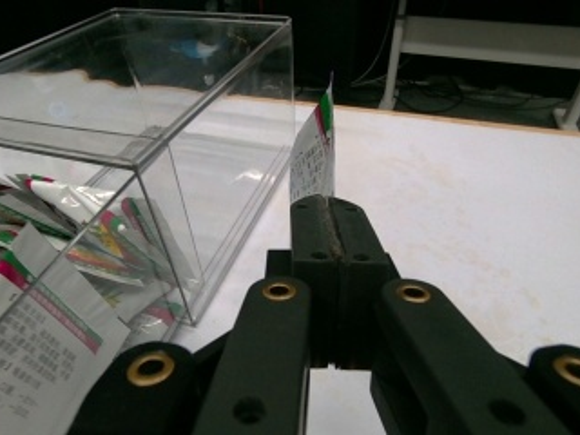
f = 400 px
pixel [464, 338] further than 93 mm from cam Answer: No
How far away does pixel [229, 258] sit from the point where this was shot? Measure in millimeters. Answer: 253 mm
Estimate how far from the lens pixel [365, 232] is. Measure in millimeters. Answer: 94 mm
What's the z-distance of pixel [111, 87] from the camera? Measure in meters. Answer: 0.328 m
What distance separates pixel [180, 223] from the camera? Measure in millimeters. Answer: 188 mm
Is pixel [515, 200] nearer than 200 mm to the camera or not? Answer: No
